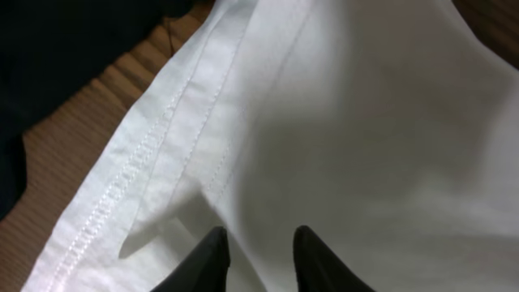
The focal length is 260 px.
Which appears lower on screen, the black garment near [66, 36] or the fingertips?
the fingertips

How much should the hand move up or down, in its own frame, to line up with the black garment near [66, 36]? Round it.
up: 7 cm

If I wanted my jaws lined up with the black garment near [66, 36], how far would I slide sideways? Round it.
left: 8 cm

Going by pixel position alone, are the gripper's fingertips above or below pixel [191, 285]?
above

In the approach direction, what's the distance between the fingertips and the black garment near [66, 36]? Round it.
approx. 5 cm

